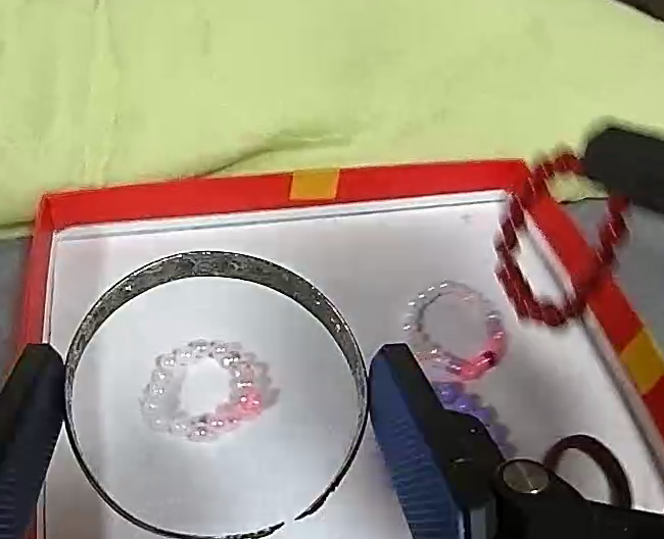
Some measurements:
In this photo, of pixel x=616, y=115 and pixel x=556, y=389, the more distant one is pixel x=616, y=115.
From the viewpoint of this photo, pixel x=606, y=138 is 16 cm away.
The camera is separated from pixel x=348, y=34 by 35 cm.
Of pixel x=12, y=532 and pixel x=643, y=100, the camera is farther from pixel x=643, y=100.
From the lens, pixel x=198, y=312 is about 14 cm away.
